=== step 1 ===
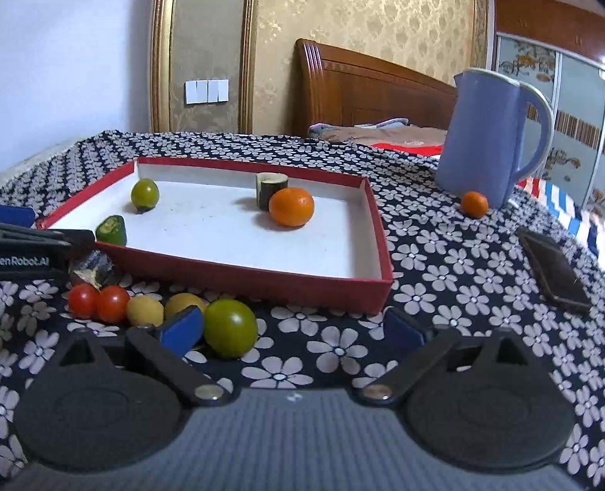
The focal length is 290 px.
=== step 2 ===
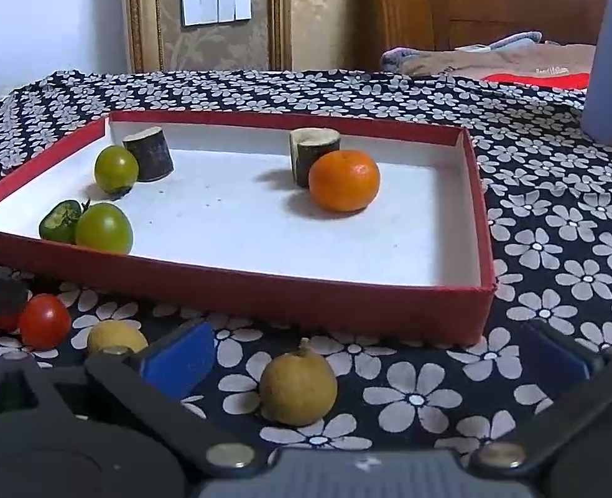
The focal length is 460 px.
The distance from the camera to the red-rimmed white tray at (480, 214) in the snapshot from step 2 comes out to 9 inches.
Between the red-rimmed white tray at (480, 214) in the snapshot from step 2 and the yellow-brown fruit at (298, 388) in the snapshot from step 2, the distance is 5 inches.
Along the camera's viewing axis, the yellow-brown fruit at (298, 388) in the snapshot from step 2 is 6 inches out.
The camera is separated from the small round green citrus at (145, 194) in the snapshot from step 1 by 11 inches.
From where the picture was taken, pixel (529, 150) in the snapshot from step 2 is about 15 inches away.
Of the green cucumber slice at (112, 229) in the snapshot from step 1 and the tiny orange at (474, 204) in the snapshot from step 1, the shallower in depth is the green cucumber slice.
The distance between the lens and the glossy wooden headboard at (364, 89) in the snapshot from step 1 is 51 inches.
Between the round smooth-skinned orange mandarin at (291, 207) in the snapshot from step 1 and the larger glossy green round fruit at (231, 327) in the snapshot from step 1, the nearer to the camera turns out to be the larger glossy green round fruit.
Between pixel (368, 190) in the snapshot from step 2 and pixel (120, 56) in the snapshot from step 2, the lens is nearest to pixel (368, 190) in the snapshot from step 2.
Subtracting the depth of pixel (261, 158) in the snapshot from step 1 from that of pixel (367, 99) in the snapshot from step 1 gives 33 inches.
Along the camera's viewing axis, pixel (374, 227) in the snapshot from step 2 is 11 inches out.
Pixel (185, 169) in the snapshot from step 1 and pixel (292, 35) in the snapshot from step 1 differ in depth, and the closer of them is pixel (185, 169) in the snapshot from step 1.
